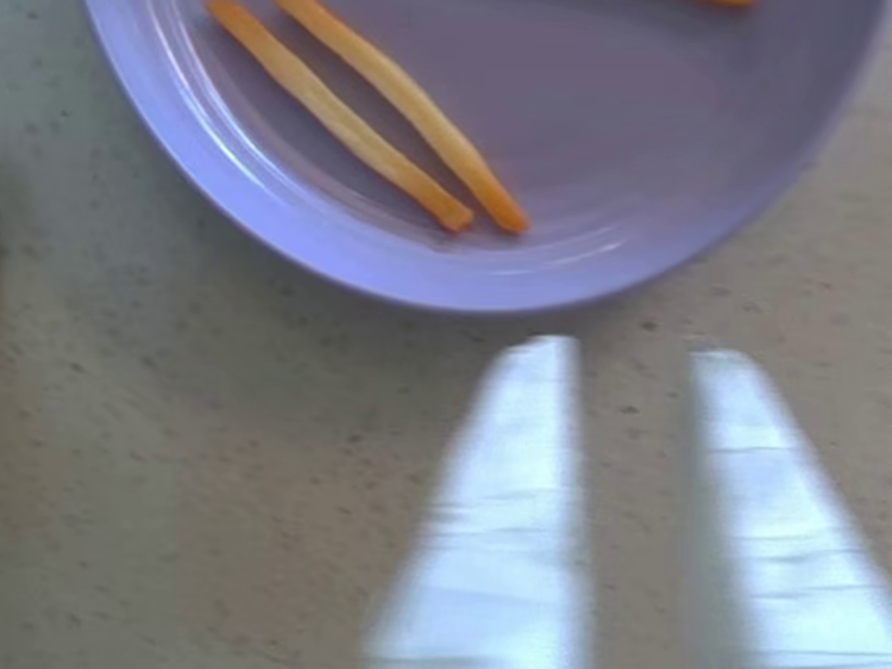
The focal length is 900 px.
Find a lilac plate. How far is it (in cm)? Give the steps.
Position in the image: (645, 102)
Edges: (142, 114), (835, 114)
Apparent size = 835 - 142 = 693 px
True size ~ 17.0 cm
Depth = focal length * true size / apparent size = 900 * 17.0 / 693 = 22.1 cm
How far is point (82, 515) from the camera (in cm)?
26.9
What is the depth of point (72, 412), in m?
0.26
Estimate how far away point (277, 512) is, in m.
0.27
